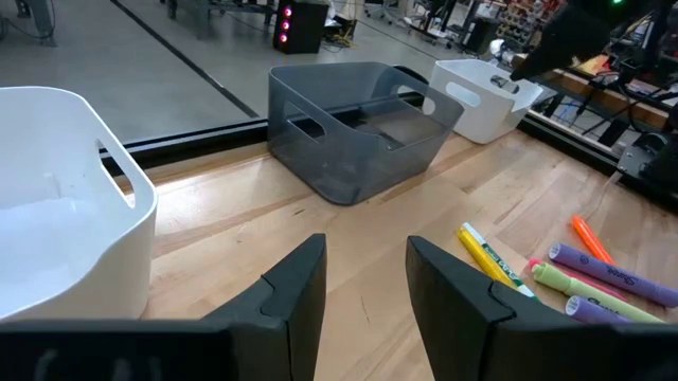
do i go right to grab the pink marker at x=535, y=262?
Yes
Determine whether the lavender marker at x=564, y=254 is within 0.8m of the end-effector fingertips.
Yes
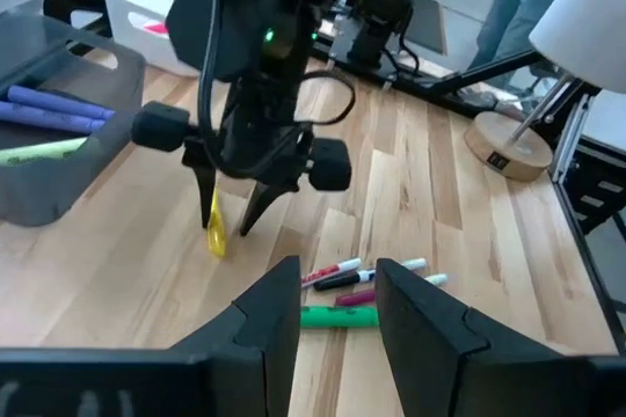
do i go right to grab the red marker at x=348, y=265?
Yes
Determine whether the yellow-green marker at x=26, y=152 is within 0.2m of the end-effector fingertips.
No
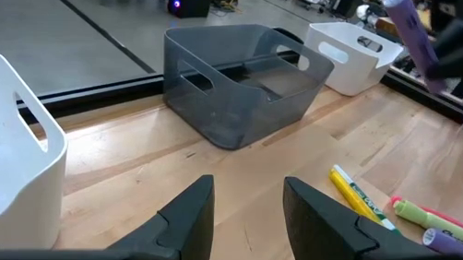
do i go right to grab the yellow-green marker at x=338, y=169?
Yes
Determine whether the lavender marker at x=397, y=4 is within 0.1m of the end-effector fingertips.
No
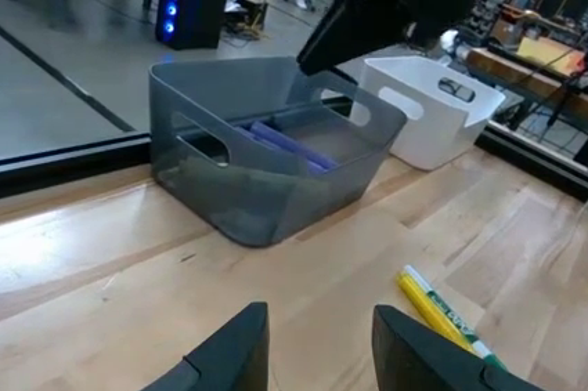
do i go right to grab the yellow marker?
Yes
